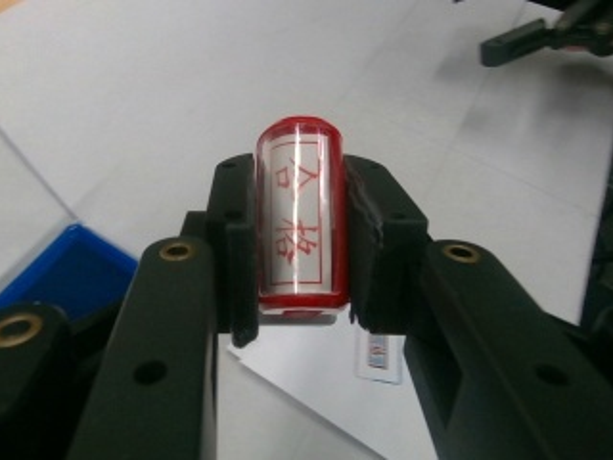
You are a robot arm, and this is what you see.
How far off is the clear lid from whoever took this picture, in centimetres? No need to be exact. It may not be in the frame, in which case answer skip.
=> skip
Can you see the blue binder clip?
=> no
Let me know the depth of the surface at [282, 271]. In centimetres, please. No need to be exact.
=> approximately 10 centimetres
The cylindrical stamp — depth, in centimetres? No need to be exact. It may not be in the frame, in which case answer skip.
=> approximately 10 centimetres
